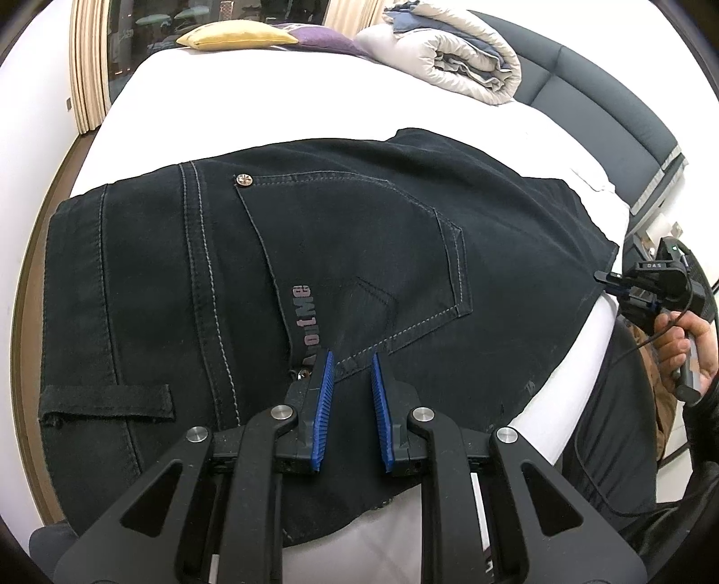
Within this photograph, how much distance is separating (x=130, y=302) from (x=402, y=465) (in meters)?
0.115

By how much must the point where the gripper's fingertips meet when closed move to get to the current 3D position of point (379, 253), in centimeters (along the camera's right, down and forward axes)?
(1.7, -5.7, 2.6)

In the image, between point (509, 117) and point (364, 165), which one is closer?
point (364, 165)

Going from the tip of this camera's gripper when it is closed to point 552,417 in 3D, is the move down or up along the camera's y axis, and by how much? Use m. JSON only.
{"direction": "down", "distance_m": 0.079}

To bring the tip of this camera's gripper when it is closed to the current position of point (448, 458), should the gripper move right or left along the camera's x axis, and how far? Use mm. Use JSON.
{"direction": "right", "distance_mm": 25}

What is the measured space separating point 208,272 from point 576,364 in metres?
0.354

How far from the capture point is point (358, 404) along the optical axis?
0.366 feet

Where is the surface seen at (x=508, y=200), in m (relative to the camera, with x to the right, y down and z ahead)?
(0.157, -0.091, 0.228)

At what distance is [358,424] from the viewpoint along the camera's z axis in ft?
0.348

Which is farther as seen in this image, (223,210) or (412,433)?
(223,210)

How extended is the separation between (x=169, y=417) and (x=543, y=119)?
1783mm

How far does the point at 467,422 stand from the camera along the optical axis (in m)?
0.124

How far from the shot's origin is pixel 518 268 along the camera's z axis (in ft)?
0.630

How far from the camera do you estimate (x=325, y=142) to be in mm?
193

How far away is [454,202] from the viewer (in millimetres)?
206

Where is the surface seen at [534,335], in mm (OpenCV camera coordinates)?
(134, 31, 167)

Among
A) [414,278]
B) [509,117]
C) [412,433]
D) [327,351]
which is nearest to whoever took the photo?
[412,433]

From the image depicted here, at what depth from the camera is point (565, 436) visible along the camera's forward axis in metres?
0.175

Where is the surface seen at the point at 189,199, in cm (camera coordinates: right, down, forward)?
(-8.5, -5.0, 12.3)

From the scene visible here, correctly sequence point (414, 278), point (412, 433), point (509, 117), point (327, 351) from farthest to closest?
point (509, 117)
point (414, 278)
point (327, 351)
point (412, 433)

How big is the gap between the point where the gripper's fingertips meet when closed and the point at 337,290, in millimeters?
38

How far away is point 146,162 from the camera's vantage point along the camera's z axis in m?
0.221

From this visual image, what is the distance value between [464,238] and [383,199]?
0.217 feet

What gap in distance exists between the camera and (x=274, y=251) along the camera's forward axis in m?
0.134

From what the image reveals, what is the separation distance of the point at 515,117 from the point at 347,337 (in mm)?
1543

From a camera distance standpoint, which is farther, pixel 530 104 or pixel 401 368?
pixel 530 104
